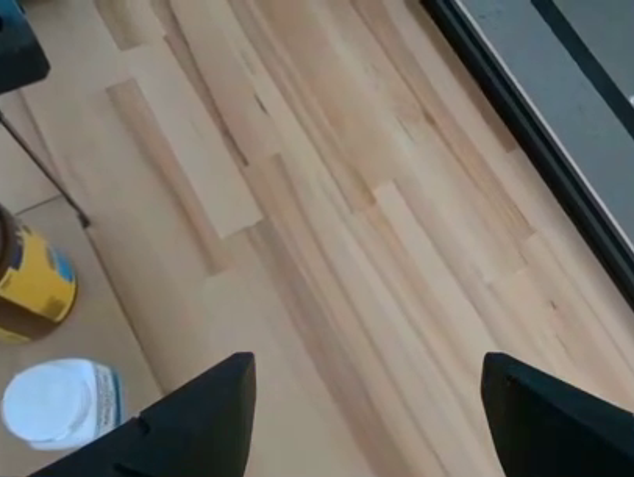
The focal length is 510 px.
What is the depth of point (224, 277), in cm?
42.4
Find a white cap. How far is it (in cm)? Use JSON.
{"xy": [47, 393], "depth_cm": 26.6}
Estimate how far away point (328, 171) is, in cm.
46.2
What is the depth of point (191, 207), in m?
0.438
